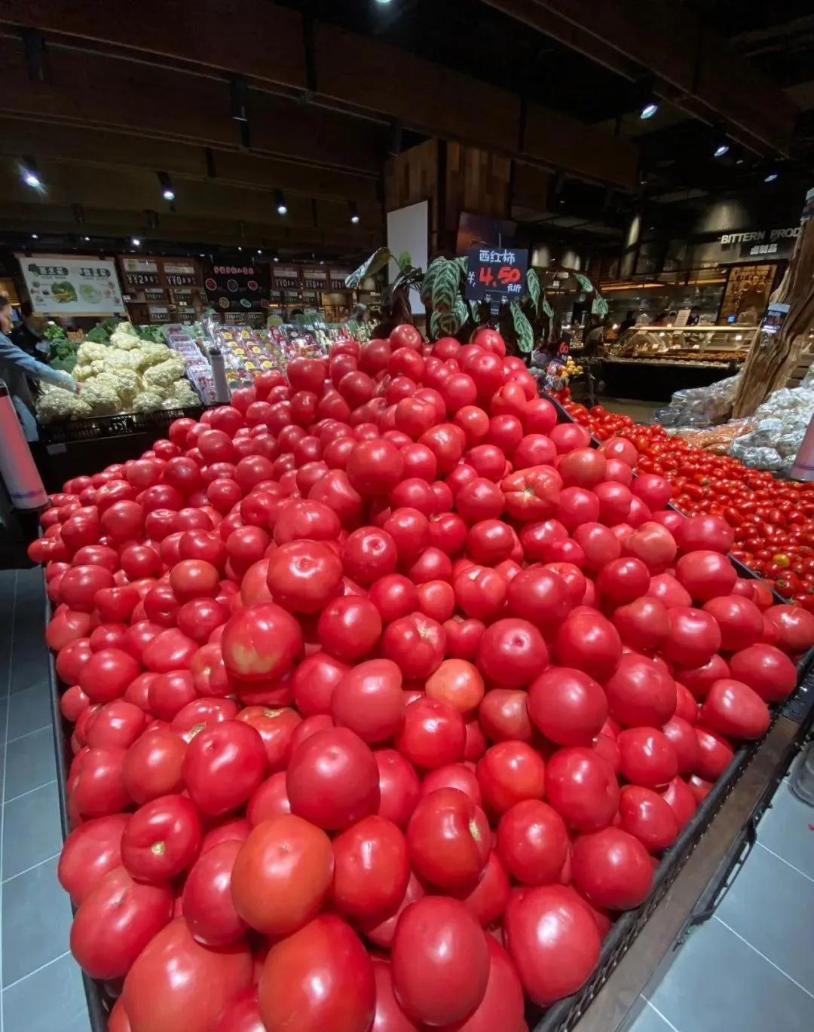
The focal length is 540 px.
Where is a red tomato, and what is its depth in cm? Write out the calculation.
Location: (439, 961)
Edge pixels: (436, 896), (442, 1025)
Size in pixels = √((442 − 436)² + (1025 − 896)²) = 129 px
Physical size ≈ 8.3 cm
Depth = focal length × physical size / size in pixels = 540 × 8.3 / 129 = 34.7 cm
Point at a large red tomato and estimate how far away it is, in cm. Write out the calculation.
Location: (281, 874)
Edge pixels: (262, 932), (301, 819)
Size in pixels = √((301 − 262)² + (932 − 819)²) = 120 px
Physical size ≈ 7.8 cm
Depth = focal length × physical size / size in pixels = 540 × 7.8 / 120 = 35.1 cm
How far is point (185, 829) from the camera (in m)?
0.384
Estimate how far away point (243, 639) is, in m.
0.427
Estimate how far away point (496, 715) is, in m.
0.445
